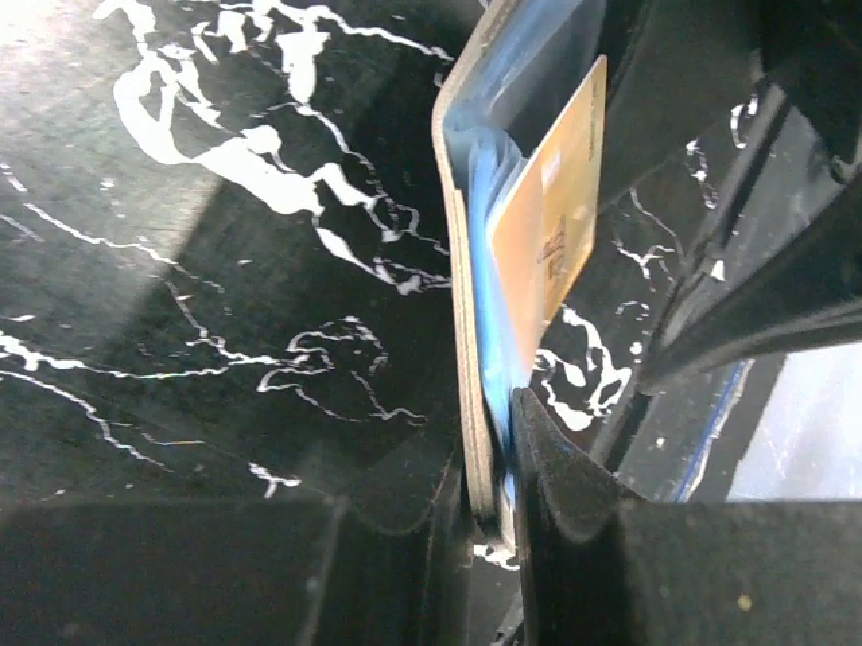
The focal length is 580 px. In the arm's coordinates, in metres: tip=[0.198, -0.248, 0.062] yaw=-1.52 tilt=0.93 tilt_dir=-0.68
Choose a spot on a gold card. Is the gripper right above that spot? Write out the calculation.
Gold card: pixel (543, 229)
Where the gripper would land: (393, 357)
Error right in the image ≈ 0.009 m
Error up in the image ≈ 0.043 m
Image right, in the arm's axes = (cos(yaw), sin(yaw)) = (cos(-1.52), sin(-1.52)) = (0.051, -0.999)
Image up, in the arm's axes = (-sin(yaw), cos(yaw)) = (0.999, 0.051)
Move = error right × image right + error up × image up = 0.009 × (0.051, -0.999) + 0.043 × (0.999, 0.051) = (0.043, -0.007) m
Goal = tip + move = (0.198, -0.248) + (0.043, -0.007) = (0.241, -0.255) m
Length of the move = √(0.043² + (-0.007)²) = 0.044 m
Lined up (within 0.02 m)? 0.044 ≥ 0.02, so no
